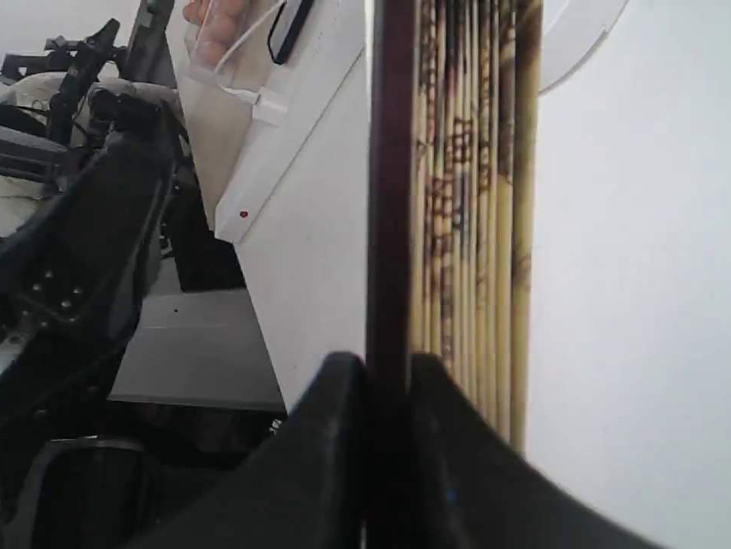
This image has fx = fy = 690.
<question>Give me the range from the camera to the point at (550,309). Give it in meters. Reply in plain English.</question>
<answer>0.358 metres, roughly.</answer>
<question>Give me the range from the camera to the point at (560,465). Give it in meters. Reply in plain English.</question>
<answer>0.329 metres, roughly.</answer>
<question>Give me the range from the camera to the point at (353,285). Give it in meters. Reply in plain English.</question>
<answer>0.572 metres, roughly.</answer>
